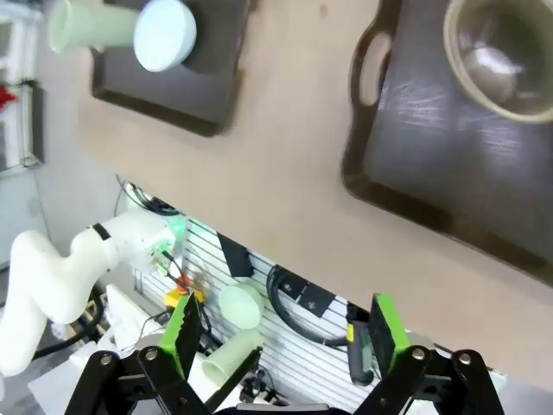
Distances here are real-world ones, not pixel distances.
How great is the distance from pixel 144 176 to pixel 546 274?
0.66 meters

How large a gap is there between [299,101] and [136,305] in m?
0.88

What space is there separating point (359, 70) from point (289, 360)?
695 mm

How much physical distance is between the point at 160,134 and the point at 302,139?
0.898 feet

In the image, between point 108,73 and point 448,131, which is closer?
point 448,131

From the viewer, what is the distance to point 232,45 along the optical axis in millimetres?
388

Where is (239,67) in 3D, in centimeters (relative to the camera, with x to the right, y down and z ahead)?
(-5.2, -19.9, 39.8)

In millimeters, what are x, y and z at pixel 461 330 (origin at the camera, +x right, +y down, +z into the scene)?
(249, 159, 354)

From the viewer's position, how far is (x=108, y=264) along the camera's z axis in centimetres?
65.2

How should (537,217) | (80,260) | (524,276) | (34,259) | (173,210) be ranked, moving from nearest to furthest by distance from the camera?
(537,217), (524,276), (34,259), (80,260), (173,210)

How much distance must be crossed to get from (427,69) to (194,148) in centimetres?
35.6

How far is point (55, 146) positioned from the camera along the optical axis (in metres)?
2.64

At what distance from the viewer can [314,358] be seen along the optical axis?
27.51 inches

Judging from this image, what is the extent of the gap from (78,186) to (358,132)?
297.7cm

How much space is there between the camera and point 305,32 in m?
0.34

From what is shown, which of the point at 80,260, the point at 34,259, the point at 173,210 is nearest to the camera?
the point at 34,259

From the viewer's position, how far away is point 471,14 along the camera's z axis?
0.773ft

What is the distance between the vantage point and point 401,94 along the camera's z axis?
0.31 meters

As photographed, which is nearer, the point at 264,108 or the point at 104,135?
the point at 264,108

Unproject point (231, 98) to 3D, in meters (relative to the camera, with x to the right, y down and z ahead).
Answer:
(-0.066, -0.162, 0.421)

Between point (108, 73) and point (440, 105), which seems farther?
point (108, 73)

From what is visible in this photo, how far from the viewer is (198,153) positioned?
0.48m

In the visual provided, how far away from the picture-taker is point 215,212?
0.50 m
